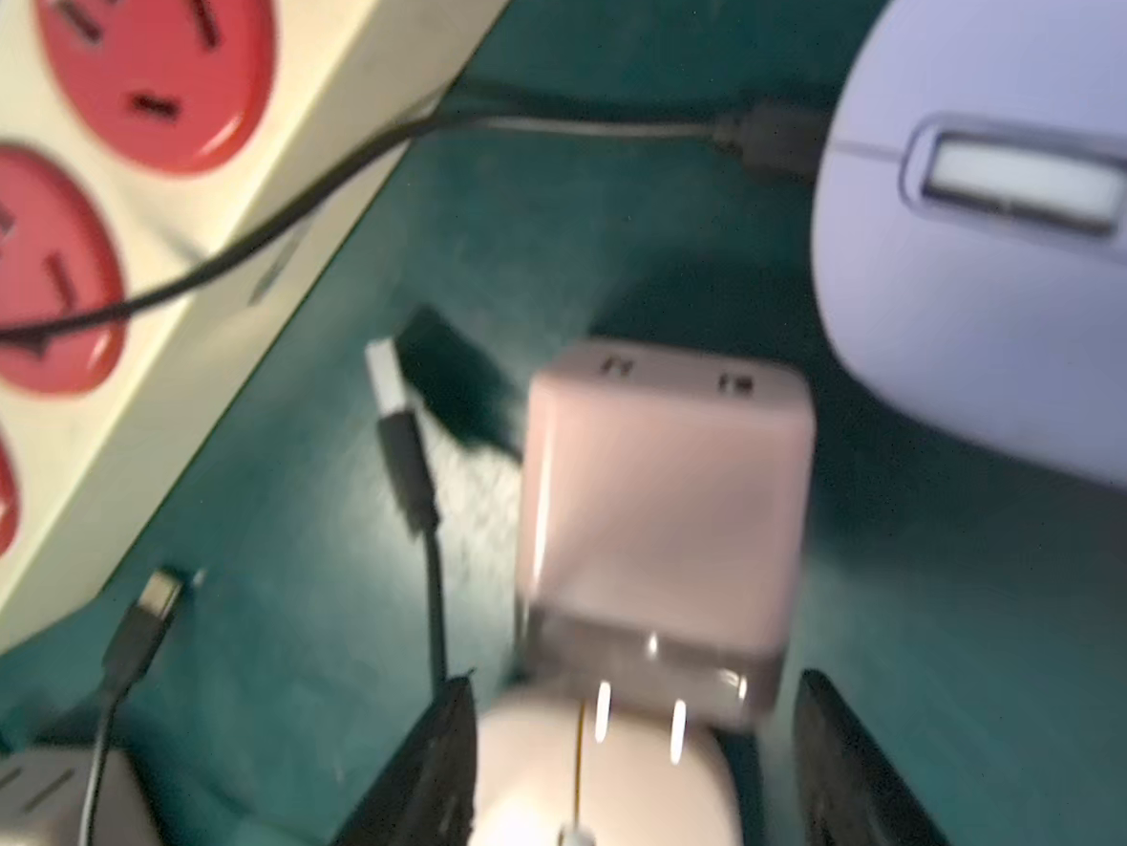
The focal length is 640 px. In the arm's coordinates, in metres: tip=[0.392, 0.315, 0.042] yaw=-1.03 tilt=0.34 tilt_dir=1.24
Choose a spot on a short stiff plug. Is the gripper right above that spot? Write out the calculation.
Short stiff plug: pixel (770, 137)
Spot straight below the gripper: (634, 691)
Offset right in the picture ~ 0.016 m
Offset up in the picture ~ 0.080 m
Picture right, in the arm's axes = (cos(yaw), sin(yaw)) = (cos(-1.03), sin(-1.03)) = (0.515, -0.857)
Picture up, in the arm's axes = (-sin(yaw), cos(yaw)) = (0.857, 0.515)
Move = offset right * picture right + offset up * picture up = 0.016 * (0.515, -0.857) + 0.080 * (0.857, 0.515) = (0.077, 0.027) m
New position = tip + move = (0.392, 0.315) + (0.077, 0.027) = (0.469, 0.342) m
Distance to move = sqrt(0.077**2 + 0.027**2) = 0.082 m
Lined up (within 0.02 m)? 0.082 >= 0.02, so no
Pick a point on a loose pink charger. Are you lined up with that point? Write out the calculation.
Loose pink charger: pixel (662, 503)
Spot straight below the gripper: (634, 691)
Offset right in the picture ~ 0.004 m
Offset up in the picture ~ 0.035 m
Picture right, in the arm's axes = (cos(yaw), sin(yaw)) = (cos(-1.03), sin(-1.03)) = (0.515, -0.857)
Picture up, in the arm's axes = (-sin(yaw), cos(yaw)) = (0.857, 0.515)
Move = offset right * picture right + offset up * picture up = 0.004 * (0.515, -0.857) + 0.035 * (0.857, 0.515) = (0.032, 0.015) m
New position = tip + move = (0.392, 0.315) + (0.032, 0.015) = (0.424, 0.330) m
Distance to move = sqrt(0.032**2 + 0.015**2) = 0.035 m
Lined up (within 0.02 m)? 0.035 >= 0.02, so no
